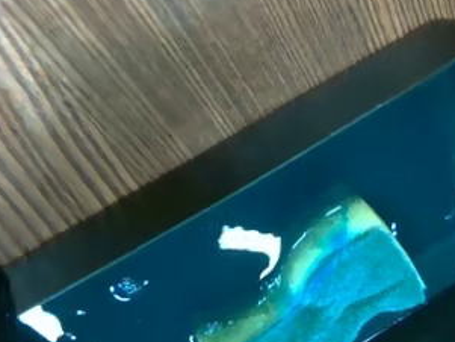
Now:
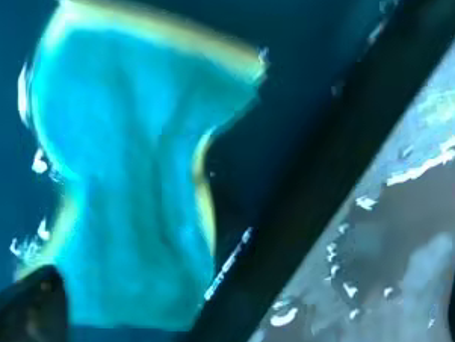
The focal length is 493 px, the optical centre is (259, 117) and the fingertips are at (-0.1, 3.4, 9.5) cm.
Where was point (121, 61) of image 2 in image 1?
[383, 258]
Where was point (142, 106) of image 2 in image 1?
[370, 285]
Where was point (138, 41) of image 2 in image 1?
[397, 252]
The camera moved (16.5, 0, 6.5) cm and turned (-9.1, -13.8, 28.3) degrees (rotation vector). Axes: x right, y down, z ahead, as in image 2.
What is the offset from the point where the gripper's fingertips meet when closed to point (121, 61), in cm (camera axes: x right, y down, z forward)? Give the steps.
Match in image 1: (383, 258)
Lens distortion: small
Without the rotation = (383, 258) rotated by (9.1, 13.8, -28.3) degrees = (550, 78)
Parallax in x = 550 - 121 = 429 px
Pixels from centre = 550 - 259 = 291 px
Depth = (focal length * move right - pixels from centre * move ahead) / parallax = (493 * 16.5 - 291 * 6.5) / 429 = (8134.5 - 1891.5) / 429 = 6243 / 429 = 14.6 cm
Right of the camera = (x - centre x) * depth / focal length = (121 - 259) * 14.6 / 493 = -4.1 cm
Down from the camera = (y - centre y) * depth / focal length = (61 - 117) * 14.6 / 493 = -1.7 cm
Offset = (right, down, depth) - fingertips = (-4.1, -1.7, 14.6) - (-0.1, 3.4, 9.5) = (-4.0, -5.1, 5.1) cm
Would the fingertips close on that exact spot? no
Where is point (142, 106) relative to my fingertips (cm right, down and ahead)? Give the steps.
Match in image 1: (370, 285)
Lens distortion: small
Without the rotation = (370, 285) rotated by (9.1, 13.8, -28.3) degrees = (549, 110)
Parallax in x = 549 - 142 = 407 px
Pixels from centre = 549 - 259 = 290 px
Depth = (focal length * move right - pixels from centre * move ahead) / parallax = (493 * 16.5 - 290 * 6.5) / 407 = (8134.5 - 1885) / 407 = 6249.5 / 407 = 15.4 cm
Right of the camera = (x - centre x) * depth / focal length = (142 - 259) * 15.4 / 493 = -3.7 cm
Down from the camera = (y - centre y) * depth / focal length = (106 - 117) * 15.4 / 493 = -0.3 cm
Offset = (right, down, depth) - fingertips = (-3.7, -0.3, 15.4) - (-0.1, 3.4, 9.5) = (-3.6, -3.7, 5.9) cm
Would the fingertips close on that exact spot? no
